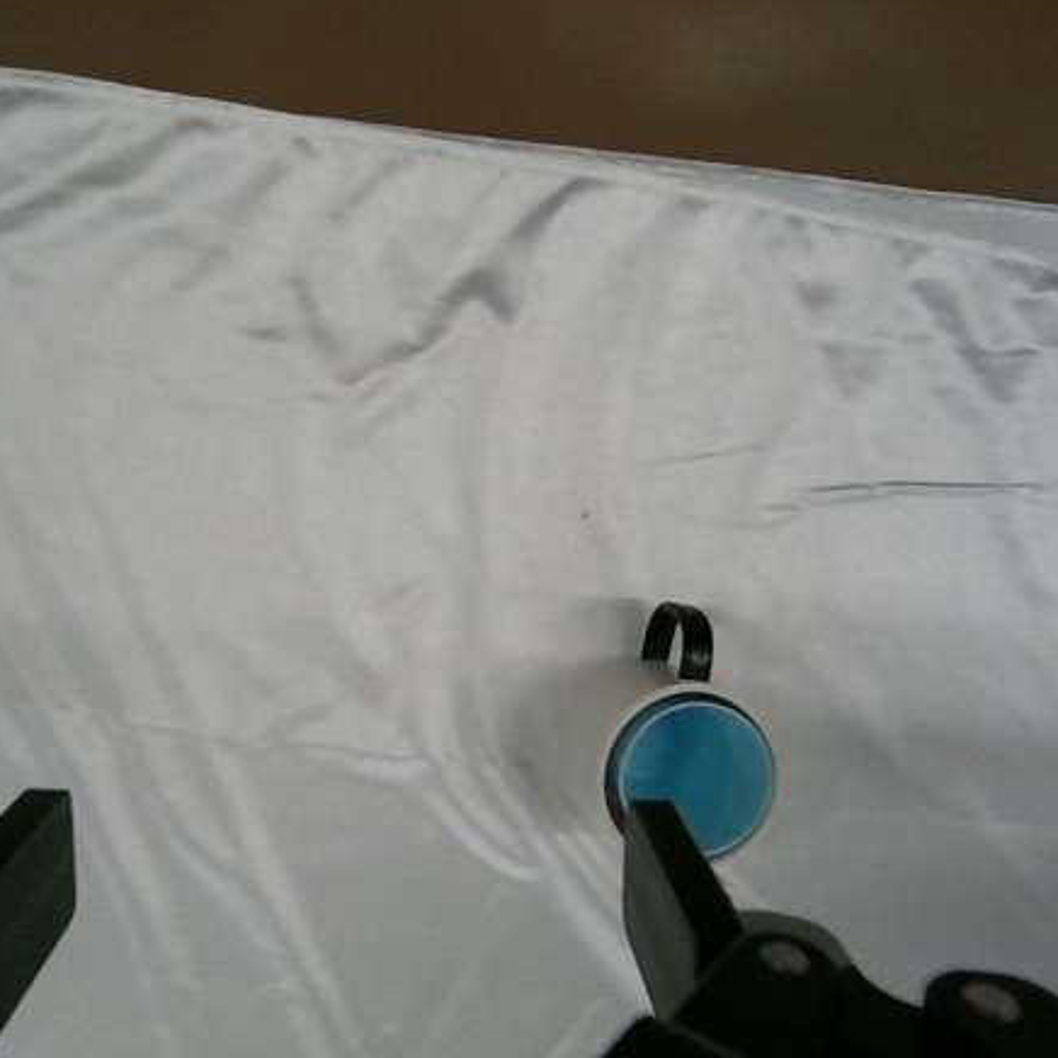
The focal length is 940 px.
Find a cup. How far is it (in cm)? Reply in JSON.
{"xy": [702, 768], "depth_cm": 52.2}
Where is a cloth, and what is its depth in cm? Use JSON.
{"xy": [243, 450], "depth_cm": 52.1}
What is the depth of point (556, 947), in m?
0.54
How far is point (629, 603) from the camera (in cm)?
53.9
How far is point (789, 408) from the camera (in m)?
0.54
